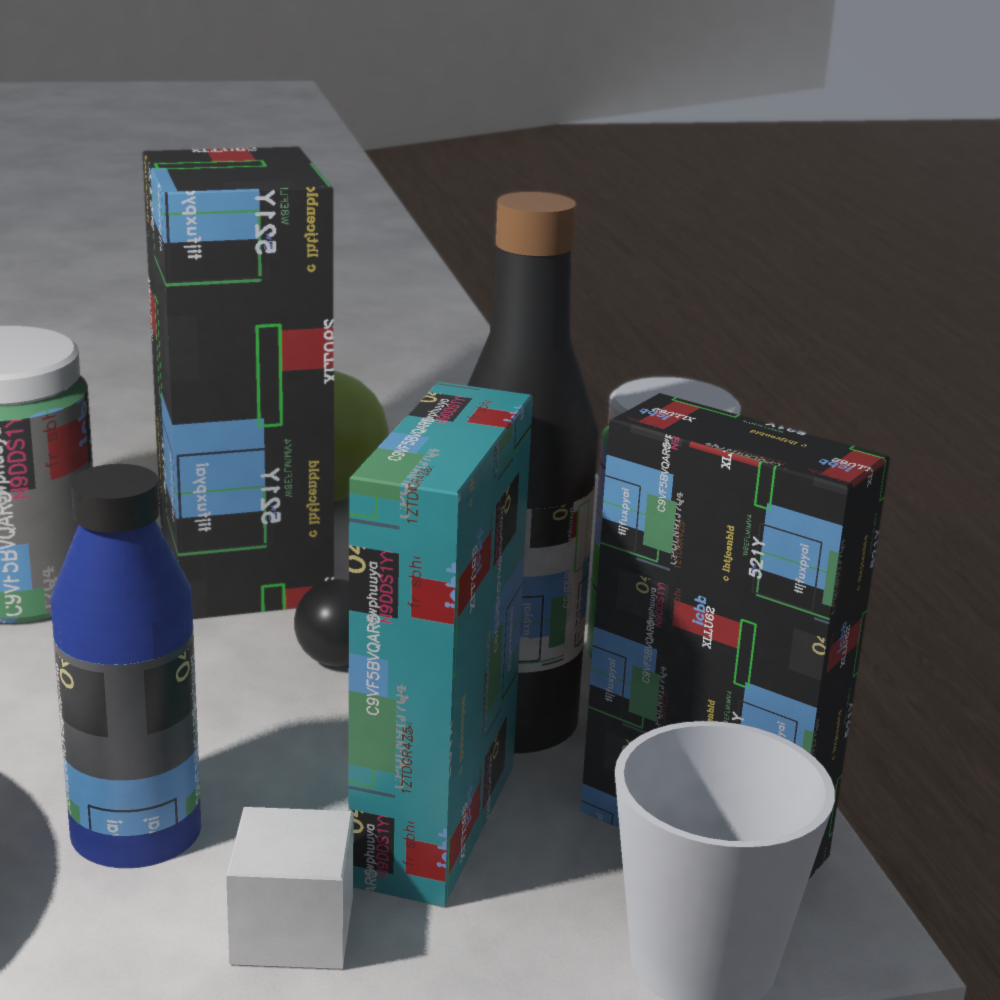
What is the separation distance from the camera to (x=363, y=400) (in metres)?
0.90

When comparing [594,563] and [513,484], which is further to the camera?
[594,563]

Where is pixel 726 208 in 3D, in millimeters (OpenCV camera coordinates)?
(610, -785, 4481)

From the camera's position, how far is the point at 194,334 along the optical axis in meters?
0.74

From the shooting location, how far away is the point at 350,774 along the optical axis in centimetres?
60.0

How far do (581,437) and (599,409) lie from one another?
2456 mm

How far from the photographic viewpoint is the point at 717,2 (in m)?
5.63

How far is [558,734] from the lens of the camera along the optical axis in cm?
71.2

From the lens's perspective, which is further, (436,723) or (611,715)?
(611,715)

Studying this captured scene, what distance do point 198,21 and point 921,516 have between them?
2614 mm

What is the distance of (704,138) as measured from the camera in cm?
525.8

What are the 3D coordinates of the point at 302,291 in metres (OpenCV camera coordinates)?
(-0.089, -0.094, 0.748)

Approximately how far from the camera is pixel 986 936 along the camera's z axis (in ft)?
5.80

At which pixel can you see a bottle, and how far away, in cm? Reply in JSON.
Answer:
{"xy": [125, 676], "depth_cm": 59.1}

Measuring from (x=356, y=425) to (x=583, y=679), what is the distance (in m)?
0.21

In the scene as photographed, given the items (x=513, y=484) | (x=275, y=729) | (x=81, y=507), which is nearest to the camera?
(x=81, y=507)

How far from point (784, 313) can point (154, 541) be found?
3.20 meters

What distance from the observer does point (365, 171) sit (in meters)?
1.62
